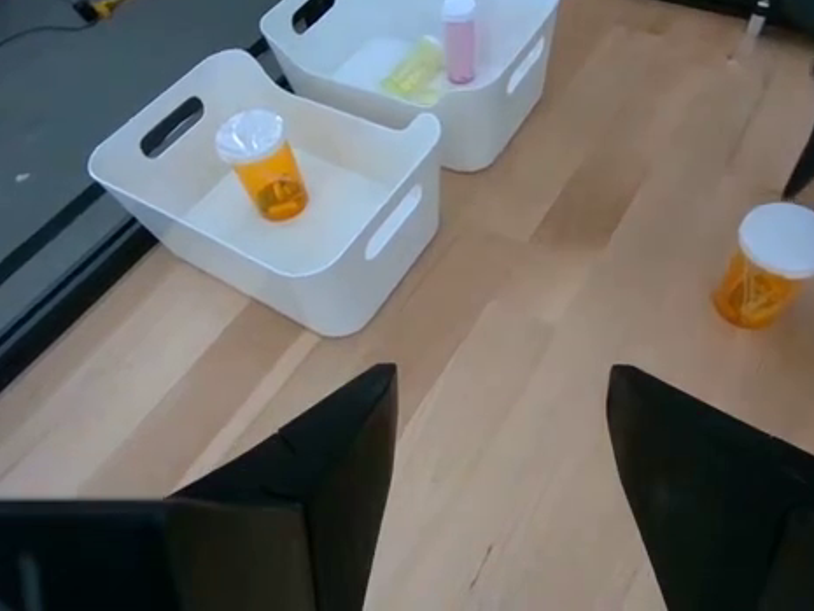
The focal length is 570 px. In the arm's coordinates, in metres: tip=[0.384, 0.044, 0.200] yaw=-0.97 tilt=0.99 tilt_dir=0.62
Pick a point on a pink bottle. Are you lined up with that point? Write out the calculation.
Pink bottle: pixel (456, 34)
Where the gripper would land, going straight down: (491, 591)
Error right in the picture: about -0.010 m
Error up in the picture: about 0.384 m
Picture right, in the arm's axes = (cos(yaw), sin(yaw)) = (cos(-0.97), sin(-0.97)) = (0.565, -0.825)
Picture up, in the arm's axes = (-sin(yaw), cos(yaw)) = (0.825, 0.565)
Move = error right * picture right + error up * picture up = -0.010 * (0.565, -0.825) + 0.384 * (0.825, 0.565) = (0.311, 0.225) m
New position = tip + move = (0.384, 0.044) + (0.311, 0.225) = (0.695, 0.269) m
Distance to move = sqrt(0.311^2 + 0.225^2) = 0.384 m
Lined up (within 0.02 m)? 0.384 >= 0.02, so no
